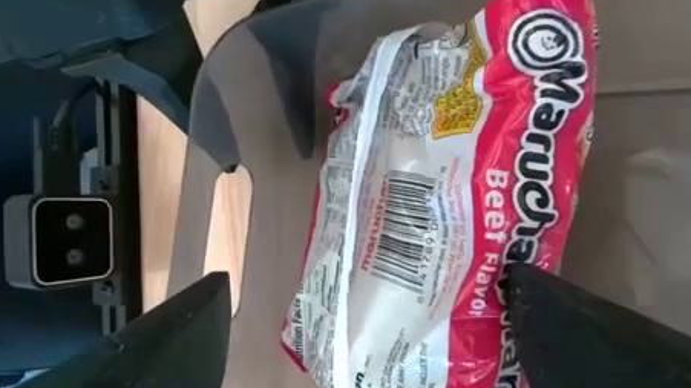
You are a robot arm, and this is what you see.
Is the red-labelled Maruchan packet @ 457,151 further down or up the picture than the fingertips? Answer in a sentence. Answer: The red-labelled Maruchan packet @ 457,151 is further up in the picture.
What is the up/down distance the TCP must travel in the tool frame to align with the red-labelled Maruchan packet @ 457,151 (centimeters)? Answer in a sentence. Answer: I'd say 2.9 centimetres up.
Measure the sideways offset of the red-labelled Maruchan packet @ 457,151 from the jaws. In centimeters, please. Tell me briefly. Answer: Just about 2.2 centimetres right.
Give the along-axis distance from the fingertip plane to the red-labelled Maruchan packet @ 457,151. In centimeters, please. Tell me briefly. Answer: 1.5 centimetres more.
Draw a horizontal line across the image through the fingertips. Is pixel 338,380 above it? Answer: No.
